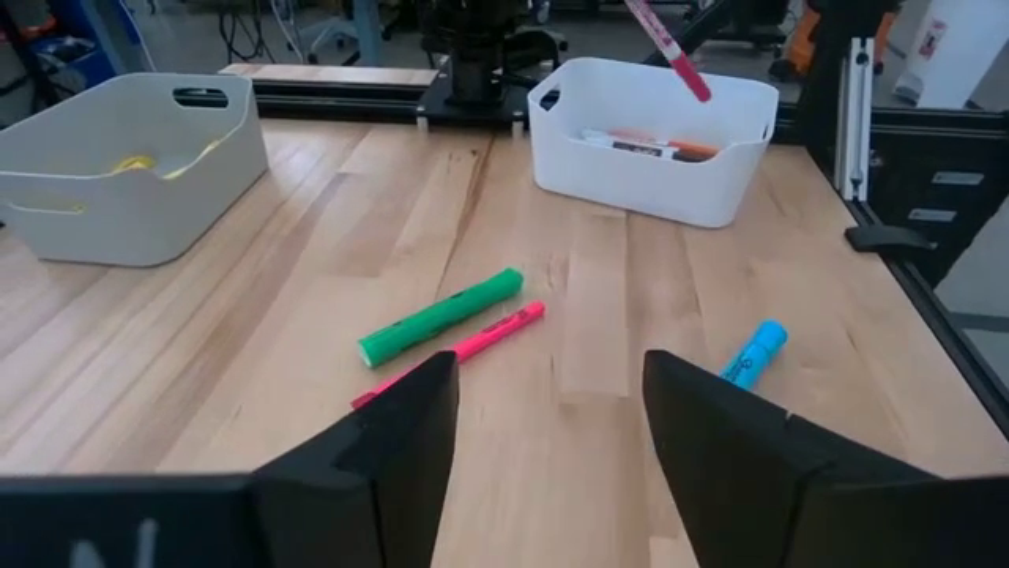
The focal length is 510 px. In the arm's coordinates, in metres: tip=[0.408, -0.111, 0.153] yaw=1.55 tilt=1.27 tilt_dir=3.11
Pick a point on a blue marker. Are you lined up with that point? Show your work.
Blue marker: pixel (757, 354)
Where the gripper would land if lowered vertically: below the picture
Error right in the picture ≈ 0.140 m
Error up in the picture ≈ 0.139 m
Picture right, in the arm's axes = (cos(yaw), sin(yaw)) = (cos(1.55), sin(1.55)) = (0.021, 1.000)
Picture up, in the arm's axes = (-sin(yaw), cos(yaw)) = (-1.000, 0.021)
Move = error right · picture right + error up · picture up = 0.140 · (0.021, 1.000) + 0.139 · (-1.000, 0.021) = (-0.136, 0.143) m
New position = tip + move = (0.408, -0.111) + (-0.136, 0.143) = (0.272, 0.032) m
Distance to move = √((-0.136)² + 0.143²) = 0.197 m
Lined up (within 0.02 m)? 0.197 ≥ 0.02, so no
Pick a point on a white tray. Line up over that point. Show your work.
White tray: pixel (655, 174)
Where the gripper would land if lowered vertically: below the picture
Error right in the picture ≈ 0.112 m
Error up in the picture ≈ 0.312 m
Picture right, in the arm's axes = (cos(yaw), sin(yaw)) = (cos(1.55), sin(1.55)) = (0.021, 1.000)
Picture up, in the arm's axes = (-sin(yaw), cos(yaw)) = (-1.000, 0.021)
Move = error right · picture right + error up · picture up = 0.112 · (0.021, 1.000) + 0.312 · (-1.000, 0.021) = (-0.310, 0.119) m
New position = tip + move = (0.408, -0.111) + (-0.310, 0.119) = (0.098, 0.008) m
Distance to move = √((-0.310)² + 0.119²) = 0.332 m
Already lined up (within 0.02 m)? 0.332 ≥ 0.02, so no
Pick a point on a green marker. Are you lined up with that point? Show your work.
Green marker: pixel (439, 316)
Where the gripper would land if lowered vertically: below the picture
Error right in the picture ≈ -0.051 m
Error up in the picture ≈ 0.175 m
Picture right, in the arm's axes = (cos(yaw), sin(yaw)) = (cos(1.55), sin(1.55)) = (0.021, 1.000)
Picture up, in the arm's axes = (-sin(yaw), cos(yaw)) = (-1.000, 0.021)
Move = error right · picture right + error up · picture up = -0.051 · (0.021, 1.000) + 0.175 · (-1.000, 0.021) = (-0.176, -0.047) m
New position = tip + move = (0.408, -0.111) + (-0.176, -0.047) = (0.232, -0.158) m
Distance to move = √((-0.176)² + (-0.047)²) = 0.182 m
Lined up (within 0.02 m)? 0.182 ≥ 0.02, so no
